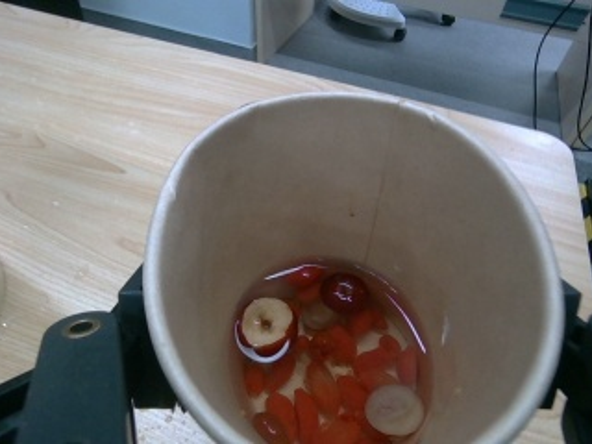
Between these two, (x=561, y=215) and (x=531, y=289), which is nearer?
(x=531, y=289)

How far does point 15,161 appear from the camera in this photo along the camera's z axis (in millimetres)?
287

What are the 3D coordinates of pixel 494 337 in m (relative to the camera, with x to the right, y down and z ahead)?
(0.040, 0.023, 0.081)

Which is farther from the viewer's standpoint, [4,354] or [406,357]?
[4,354]

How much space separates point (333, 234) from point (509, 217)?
0.068m

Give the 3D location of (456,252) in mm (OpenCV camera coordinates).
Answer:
(39, 7, 97)

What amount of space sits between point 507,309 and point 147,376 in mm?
70

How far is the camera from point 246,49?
5.072ft

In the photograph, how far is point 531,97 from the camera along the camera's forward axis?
61.30 inches

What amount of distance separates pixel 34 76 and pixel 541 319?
0.434 meters

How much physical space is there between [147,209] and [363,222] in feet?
0.585

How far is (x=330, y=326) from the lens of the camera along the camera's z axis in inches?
5.33

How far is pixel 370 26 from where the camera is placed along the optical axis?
1892mm

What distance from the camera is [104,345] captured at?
6.2 centimetres

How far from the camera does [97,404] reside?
5.1 cm

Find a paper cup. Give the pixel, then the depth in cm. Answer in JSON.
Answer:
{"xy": [354, 269], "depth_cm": 15.3}

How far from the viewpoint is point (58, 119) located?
324 millimetres

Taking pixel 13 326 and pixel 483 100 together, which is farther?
pixel 483 100
